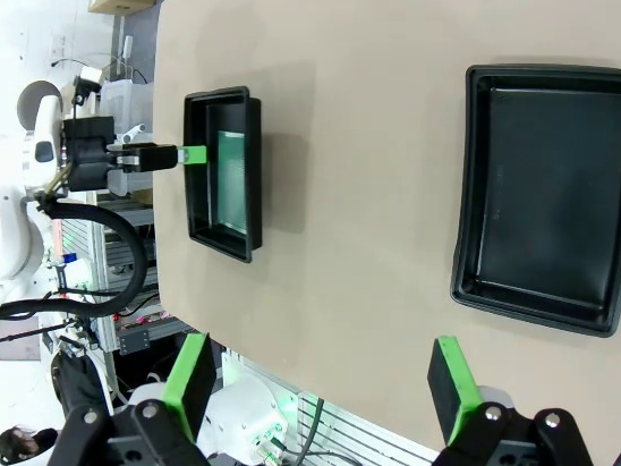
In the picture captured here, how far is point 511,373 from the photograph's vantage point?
1.031ft

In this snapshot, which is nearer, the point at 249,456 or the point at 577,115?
the point at 577,115

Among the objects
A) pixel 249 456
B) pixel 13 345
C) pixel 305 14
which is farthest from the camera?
pixel 13 345

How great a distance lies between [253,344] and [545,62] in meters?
0.499

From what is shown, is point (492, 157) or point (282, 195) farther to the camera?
point (282, 195)

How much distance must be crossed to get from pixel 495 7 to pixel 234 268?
45.9cm

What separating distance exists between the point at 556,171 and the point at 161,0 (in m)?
2.888

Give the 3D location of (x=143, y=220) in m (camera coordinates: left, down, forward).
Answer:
(0.719, -0.053, 1.642)

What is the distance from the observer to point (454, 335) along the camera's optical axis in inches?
13.79

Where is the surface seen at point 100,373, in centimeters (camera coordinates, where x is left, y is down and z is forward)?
(92.5, 61.7, 154.3)

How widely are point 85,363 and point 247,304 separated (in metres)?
1.435

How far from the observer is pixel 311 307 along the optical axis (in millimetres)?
474

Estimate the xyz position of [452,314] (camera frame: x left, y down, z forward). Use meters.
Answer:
(-0.130, 0.075, 0.350)

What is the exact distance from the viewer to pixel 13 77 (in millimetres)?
2272

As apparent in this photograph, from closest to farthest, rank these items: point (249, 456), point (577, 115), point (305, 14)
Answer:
point (577, 115) < point (305, 14) < point (249, 456)

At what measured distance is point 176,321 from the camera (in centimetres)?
184.6

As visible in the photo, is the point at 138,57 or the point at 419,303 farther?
the point at 138,57

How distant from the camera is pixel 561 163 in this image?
26.7cm

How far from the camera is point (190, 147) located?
482 mm

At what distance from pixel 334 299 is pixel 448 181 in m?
0.186

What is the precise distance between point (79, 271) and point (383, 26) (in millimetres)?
1606

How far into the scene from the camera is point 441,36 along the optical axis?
12.59 inches

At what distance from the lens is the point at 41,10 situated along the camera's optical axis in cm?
230.4
